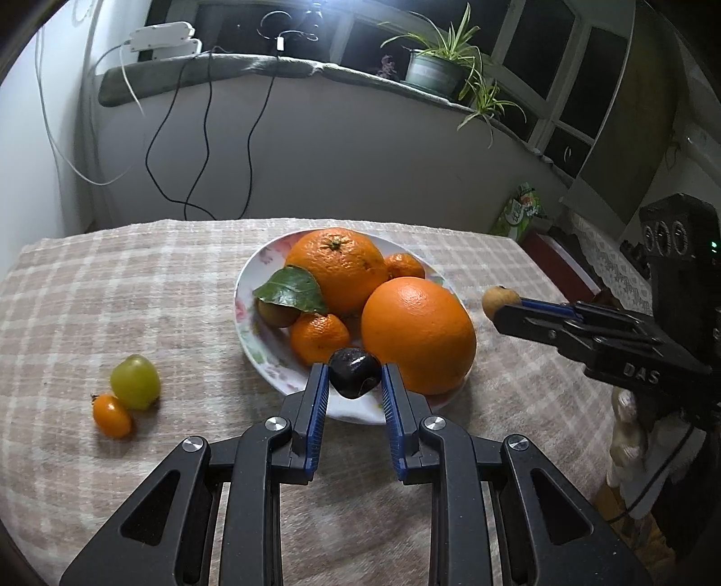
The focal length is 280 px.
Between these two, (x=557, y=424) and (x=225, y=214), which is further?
(x=225, y=214)

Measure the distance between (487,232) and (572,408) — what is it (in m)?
0.832

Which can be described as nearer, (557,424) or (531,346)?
(557,424)

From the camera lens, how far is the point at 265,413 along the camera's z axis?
5.99 inches

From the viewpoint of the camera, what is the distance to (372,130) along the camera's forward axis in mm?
512

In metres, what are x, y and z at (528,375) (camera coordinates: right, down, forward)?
(0.170, 0.075, 0.227)

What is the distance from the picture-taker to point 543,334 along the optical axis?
0.419ft

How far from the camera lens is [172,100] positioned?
0.995 ft

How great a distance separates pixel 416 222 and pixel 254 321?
0.683 m

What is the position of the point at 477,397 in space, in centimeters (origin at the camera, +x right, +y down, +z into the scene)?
(9.8, 7.8, 19.7)

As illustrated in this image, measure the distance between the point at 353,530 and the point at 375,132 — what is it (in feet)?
2.069

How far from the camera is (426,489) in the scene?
13.7 centimetres

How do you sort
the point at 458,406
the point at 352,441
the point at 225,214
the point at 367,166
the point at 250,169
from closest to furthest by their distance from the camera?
the point at 352,441, the point at 458,406, the point at 250,169, the point at 225,214, the point at 367,166

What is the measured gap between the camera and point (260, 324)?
167 millimetres

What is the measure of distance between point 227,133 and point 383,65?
0.967m

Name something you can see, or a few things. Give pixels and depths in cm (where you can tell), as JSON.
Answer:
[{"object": "dark plum", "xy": [354, 373], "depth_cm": 11.5}, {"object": "counter", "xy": [135, 280], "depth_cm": 18.5}, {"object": "leaf", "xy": [291, 290], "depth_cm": 16.2}, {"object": "small orange fruit", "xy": [111, 415]}, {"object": "green fruit", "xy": [134, 381], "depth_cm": 11.6}, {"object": "plate", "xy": [246, 289], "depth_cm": 17.6}]

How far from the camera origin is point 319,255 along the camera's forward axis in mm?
174

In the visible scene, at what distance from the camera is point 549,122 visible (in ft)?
4.430
